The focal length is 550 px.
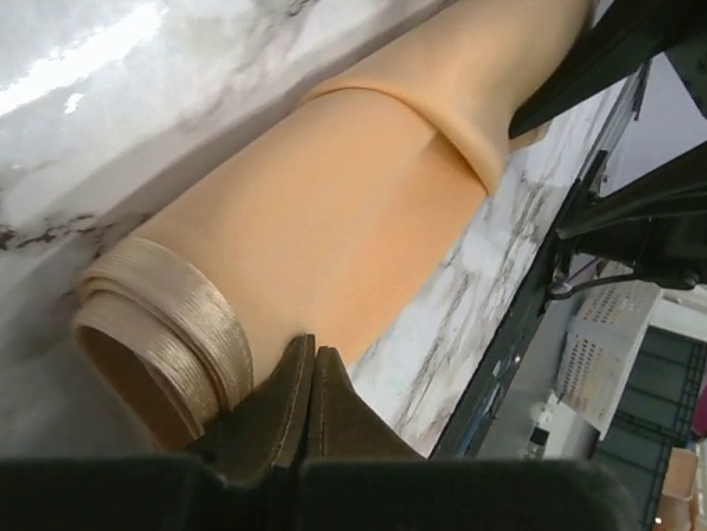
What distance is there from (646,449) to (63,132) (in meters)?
2.779

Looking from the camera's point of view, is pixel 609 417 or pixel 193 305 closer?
pixel 193 305

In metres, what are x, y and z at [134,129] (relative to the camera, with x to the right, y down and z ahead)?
(-0.037, -0.023, 0.091)

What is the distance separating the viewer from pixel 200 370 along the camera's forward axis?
3.69 inches

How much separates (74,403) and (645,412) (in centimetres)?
282.6

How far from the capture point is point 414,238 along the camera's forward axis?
177 millimetres

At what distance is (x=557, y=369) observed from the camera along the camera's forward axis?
3.164 feet

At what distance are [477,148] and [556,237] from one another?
1.301 feet

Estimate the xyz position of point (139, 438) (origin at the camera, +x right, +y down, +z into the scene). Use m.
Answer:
(-0.045, 0.036, 0.112)

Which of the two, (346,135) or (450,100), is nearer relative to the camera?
(346,135)

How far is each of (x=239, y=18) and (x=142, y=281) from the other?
0.177 ft

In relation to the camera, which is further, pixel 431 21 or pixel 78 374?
pixel 431 21

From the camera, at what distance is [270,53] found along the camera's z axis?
0.377ft

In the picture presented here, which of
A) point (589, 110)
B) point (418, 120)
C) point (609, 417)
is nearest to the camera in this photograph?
point (418, 120)

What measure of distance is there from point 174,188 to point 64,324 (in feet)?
0.102

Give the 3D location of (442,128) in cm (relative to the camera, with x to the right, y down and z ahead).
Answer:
(2.5, -3.8, 15.4)

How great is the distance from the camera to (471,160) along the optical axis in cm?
17.3

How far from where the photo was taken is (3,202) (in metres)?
0.076

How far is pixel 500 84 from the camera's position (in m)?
0.177

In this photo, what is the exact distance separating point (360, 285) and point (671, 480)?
268.9 cm

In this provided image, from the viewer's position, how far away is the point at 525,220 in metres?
0.388

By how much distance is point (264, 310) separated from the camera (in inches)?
4.24

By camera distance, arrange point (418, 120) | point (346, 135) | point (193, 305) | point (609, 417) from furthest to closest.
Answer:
point (609, 417)
point (418, 120)
point (346, 135)
point (193, 305)
